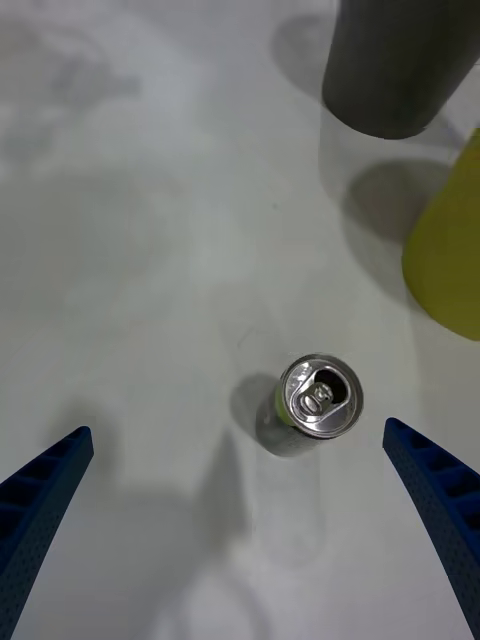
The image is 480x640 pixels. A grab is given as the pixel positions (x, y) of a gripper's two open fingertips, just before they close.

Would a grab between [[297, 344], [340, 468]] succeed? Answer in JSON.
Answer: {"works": true}

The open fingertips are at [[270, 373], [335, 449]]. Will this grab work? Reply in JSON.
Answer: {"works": true}

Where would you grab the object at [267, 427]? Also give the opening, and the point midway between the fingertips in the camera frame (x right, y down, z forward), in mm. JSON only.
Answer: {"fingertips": [[274, 362], [344, 451]], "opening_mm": 73, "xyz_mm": [49, 55, 264]}

